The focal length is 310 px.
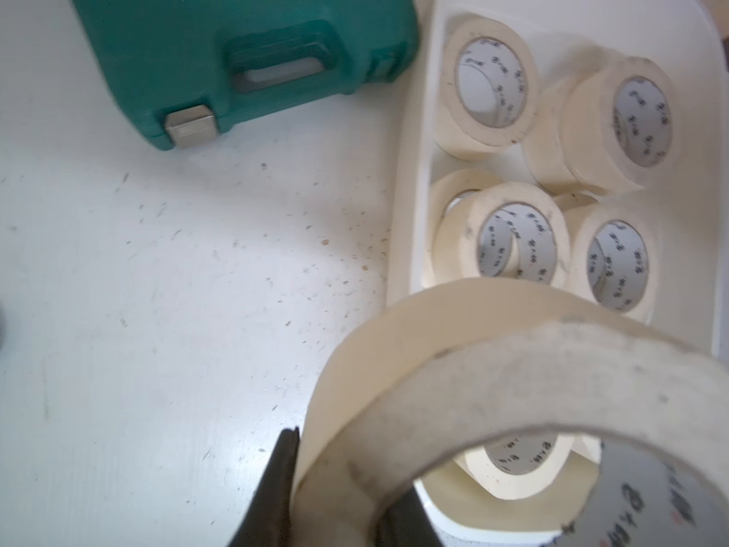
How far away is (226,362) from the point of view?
0.815 feet

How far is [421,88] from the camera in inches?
8.93

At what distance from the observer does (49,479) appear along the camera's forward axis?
0.671 ft

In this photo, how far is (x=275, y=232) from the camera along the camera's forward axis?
0.26 metres

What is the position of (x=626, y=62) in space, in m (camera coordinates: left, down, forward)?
(-0.246, -0.187, 0.312)

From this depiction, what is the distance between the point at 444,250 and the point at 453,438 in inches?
8.35

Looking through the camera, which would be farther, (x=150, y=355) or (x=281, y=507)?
(x=150, y=355)

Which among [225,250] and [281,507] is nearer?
[281,507]

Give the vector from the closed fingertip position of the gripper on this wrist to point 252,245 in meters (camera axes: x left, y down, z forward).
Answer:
(0.089, -0.073, 0.161)

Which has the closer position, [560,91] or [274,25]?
[274,25]

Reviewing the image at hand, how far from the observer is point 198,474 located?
0.787 feet

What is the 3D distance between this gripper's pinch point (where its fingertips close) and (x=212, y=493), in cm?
22.5

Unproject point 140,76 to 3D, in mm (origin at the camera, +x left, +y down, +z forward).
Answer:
(146, -120, 185)

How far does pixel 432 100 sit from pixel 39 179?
11.43 inches

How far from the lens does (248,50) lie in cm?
22.4

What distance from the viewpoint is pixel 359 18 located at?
0.24m

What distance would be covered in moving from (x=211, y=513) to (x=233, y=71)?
33.7 centimetres

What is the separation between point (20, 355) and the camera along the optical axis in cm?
19.9

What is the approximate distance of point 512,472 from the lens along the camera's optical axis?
257 mm

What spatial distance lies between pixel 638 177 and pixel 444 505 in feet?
1.05

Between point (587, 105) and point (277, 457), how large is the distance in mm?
380

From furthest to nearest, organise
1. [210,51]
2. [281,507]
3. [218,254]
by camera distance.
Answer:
[218,254], [210,51], [281,507]

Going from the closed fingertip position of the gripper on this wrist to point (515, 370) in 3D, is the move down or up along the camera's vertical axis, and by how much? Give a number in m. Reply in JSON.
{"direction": "up", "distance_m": 0.035}

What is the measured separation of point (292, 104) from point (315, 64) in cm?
5.5

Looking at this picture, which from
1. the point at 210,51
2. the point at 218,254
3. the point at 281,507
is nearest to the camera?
the point at 281,507

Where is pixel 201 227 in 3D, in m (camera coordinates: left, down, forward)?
(0.136, -0.036, 0.242)

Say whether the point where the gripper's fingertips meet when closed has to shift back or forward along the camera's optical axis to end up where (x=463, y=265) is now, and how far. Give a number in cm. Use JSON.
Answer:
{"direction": "forward", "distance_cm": 14.8}
